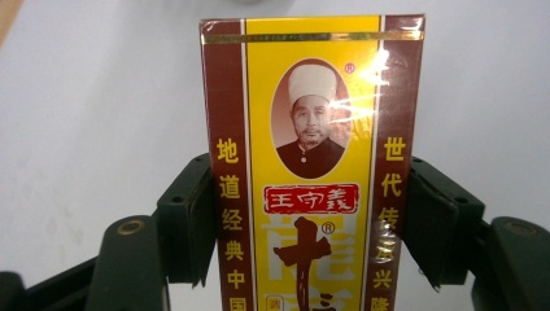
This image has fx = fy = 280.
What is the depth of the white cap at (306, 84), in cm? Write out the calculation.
Real size ≈ 1.2 cm
Opposite edges: (290, 86), (335, 82)
Size in the image = √((335 − 290)² + (86 − 82)²) = 45 px
Depth = focal length × real size / size in the image = 280 × 1.2 / 45 = 7.5 cm
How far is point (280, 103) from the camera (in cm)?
7.9
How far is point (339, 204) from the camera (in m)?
0.085
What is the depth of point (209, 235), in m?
0.082
